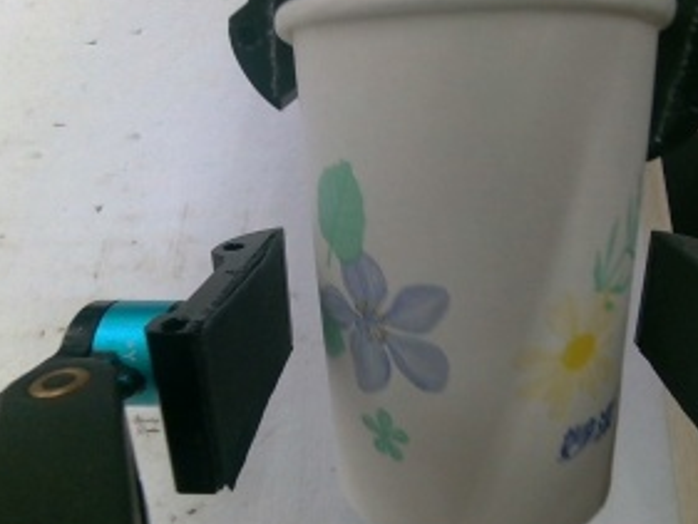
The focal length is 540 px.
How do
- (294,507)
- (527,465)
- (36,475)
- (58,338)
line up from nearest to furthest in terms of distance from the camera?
1. (36,475)
2. (527,465)
3. (294,507)
4. (58,338)

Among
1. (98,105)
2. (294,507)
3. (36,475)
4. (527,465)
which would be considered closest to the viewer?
(36,475)

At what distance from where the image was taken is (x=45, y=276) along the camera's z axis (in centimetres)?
20.5

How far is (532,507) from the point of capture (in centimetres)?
7.6

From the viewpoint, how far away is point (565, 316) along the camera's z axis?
6.5 cm

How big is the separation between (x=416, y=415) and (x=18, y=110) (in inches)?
9.08

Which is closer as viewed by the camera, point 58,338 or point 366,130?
point 366,130

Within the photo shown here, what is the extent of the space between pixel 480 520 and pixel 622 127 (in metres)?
0.06

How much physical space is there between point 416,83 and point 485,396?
0.04 m

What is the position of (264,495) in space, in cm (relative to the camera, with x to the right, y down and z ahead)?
(-2.5, 7.0, 16.6)

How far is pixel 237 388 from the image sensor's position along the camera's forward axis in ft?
0.26

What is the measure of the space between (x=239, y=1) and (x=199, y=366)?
217 millimetres

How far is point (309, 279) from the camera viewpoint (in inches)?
7.44

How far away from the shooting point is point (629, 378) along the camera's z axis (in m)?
0.16

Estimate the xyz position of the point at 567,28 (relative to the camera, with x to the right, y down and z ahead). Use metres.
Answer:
(0.024, -0.026, 0.057)

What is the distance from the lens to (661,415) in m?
0.16

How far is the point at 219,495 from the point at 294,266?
7.5 cm

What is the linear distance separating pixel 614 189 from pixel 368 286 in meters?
0.03

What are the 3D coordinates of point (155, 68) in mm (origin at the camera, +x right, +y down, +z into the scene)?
(-79, -81, 234)

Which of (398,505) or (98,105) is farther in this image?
(98,105)

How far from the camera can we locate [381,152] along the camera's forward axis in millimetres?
63

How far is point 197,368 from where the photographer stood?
0.231ft
